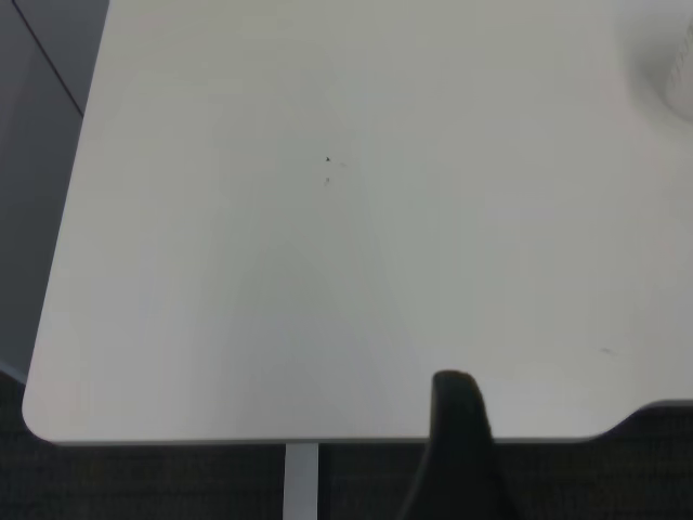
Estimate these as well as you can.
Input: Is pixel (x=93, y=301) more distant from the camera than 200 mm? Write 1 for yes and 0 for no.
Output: 1
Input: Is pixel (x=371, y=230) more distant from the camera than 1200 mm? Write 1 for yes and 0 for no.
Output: 0
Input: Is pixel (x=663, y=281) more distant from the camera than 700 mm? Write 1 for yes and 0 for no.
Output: 0
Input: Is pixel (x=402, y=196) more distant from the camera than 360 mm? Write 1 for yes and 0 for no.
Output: 1
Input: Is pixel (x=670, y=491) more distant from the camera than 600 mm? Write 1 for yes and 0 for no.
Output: 1
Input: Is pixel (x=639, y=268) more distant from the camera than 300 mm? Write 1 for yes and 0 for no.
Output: 1
